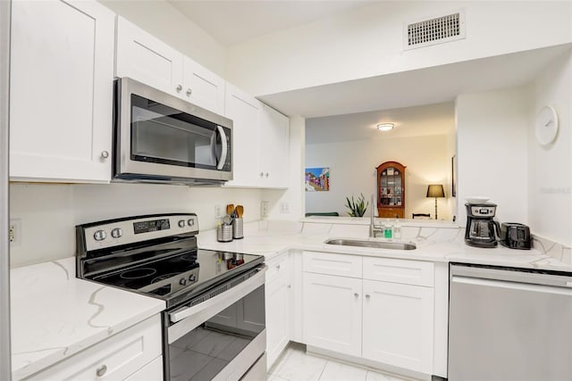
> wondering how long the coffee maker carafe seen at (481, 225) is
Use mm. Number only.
288
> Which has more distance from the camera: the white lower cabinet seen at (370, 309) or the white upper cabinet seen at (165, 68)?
white lower cabinet
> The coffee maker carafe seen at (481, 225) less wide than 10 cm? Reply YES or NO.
NO
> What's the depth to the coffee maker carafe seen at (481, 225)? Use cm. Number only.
229
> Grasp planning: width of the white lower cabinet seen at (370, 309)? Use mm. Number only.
913
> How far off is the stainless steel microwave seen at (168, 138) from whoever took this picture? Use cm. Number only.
166
